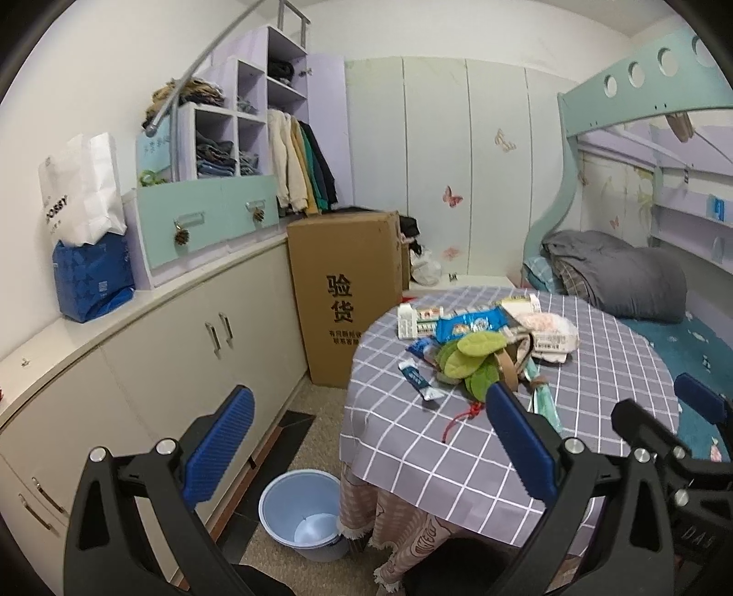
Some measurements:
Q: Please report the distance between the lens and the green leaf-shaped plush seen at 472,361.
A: 31.2 cm
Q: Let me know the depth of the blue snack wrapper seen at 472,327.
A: 35.2 cm
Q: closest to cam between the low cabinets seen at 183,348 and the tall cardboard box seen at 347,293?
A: the low cabinets
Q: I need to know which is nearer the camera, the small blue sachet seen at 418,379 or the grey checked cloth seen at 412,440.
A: the grey checked cloth
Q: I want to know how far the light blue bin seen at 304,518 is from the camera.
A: 71.3 cm
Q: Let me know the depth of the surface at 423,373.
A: 37.1 cm
